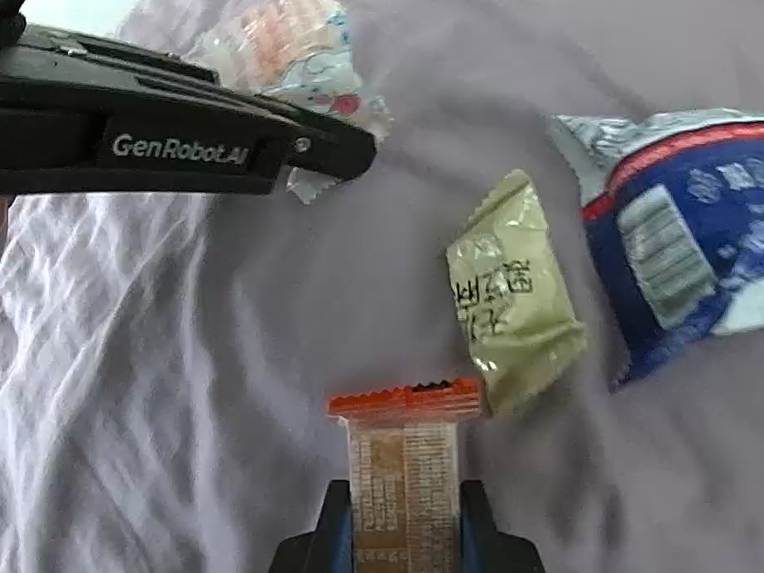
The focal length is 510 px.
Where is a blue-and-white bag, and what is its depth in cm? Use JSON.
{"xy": [700, 239], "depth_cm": 9.7}
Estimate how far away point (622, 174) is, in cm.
10.8
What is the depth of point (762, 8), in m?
0.126
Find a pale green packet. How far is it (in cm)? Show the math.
Location: (514, 298)
Opposite edges: (457, 311), (563, 275)
Size in the image = √((563 - 457)² + (311 - 275)²) = 112 px
Actual size ≈ 2.6 cm
Distance from the camera = focal length · actual size / size in the image = 510 · 2.6 / 112 = 11.8 cm
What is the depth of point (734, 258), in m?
0.094
